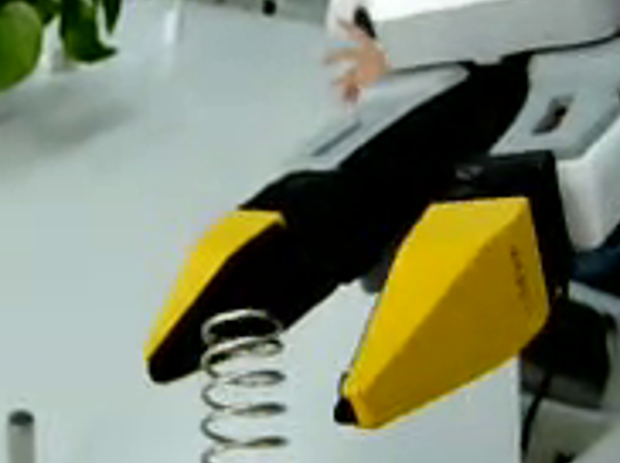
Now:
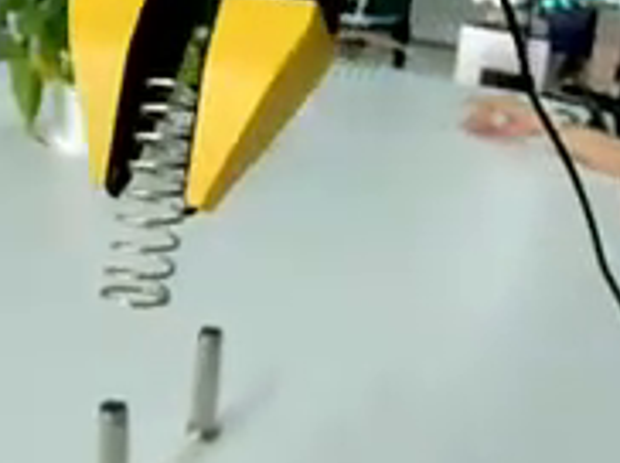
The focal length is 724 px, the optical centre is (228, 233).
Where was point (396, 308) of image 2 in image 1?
hidden
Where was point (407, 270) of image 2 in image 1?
hidden
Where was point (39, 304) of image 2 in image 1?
out of view
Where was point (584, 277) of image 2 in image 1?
hidden
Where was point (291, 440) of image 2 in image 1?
out of view
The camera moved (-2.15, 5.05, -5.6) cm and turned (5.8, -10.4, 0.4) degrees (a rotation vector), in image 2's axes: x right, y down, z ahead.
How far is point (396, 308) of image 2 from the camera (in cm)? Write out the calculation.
Match in image 1: hidden, so can't triangulate
Depth ≈ 50.5 cm
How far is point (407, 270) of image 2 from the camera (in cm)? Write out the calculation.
Match in image 1: hidden, so can't triangulate
Depth ≈ 57.0 cm
